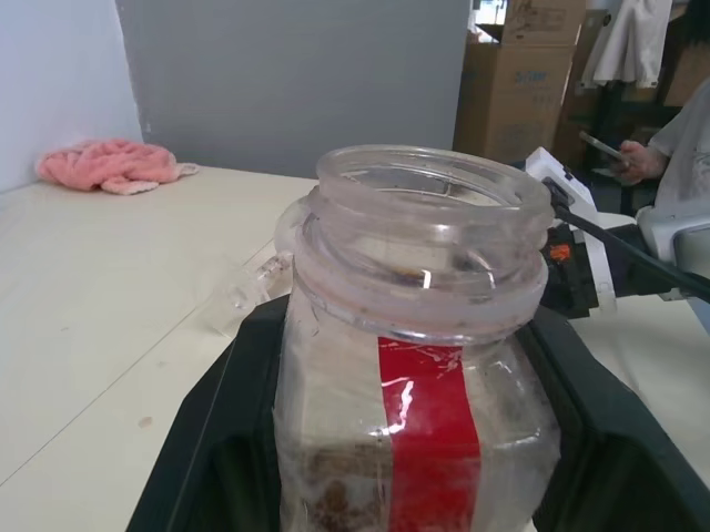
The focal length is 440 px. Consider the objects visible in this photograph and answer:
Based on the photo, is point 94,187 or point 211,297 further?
point 94,187

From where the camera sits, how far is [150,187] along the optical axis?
2.041 feet

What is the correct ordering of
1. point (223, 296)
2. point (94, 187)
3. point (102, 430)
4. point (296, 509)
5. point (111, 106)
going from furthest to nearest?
point (111, 106), point (94, 187), point (223, 296), point (102, 430), point (296, 509)

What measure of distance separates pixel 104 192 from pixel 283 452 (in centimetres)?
66.0

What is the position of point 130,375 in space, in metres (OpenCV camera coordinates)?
(-0.147, 0.070, 0.287)

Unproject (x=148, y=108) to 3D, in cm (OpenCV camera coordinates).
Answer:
(-37.3, -29.2, 79.0)

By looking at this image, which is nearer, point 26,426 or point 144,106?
point 26,426

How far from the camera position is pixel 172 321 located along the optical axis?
0.338 meters

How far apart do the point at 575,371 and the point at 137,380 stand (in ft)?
0.931

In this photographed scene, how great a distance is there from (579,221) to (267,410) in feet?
0.797

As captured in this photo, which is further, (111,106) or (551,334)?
(111,106)

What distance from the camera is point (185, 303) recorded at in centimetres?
36.0

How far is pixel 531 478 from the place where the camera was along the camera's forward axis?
63 mm

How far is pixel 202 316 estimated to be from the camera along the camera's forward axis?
0.345m

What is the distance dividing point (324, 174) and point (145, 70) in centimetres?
83.9

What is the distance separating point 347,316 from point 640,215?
275 millimetres

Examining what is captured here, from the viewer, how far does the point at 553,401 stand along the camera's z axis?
2.48 inches

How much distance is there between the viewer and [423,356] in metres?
0.065

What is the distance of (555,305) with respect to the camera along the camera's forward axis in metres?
0.286

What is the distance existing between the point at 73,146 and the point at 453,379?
776mm

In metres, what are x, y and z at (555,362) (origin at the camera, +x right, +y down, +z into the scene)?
(0.030, 0.014, 0.066)

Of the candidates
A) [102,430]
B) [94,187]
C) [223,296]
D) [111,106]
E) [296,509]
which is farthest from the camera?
[111,106]

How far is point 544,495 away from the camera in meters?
0.065
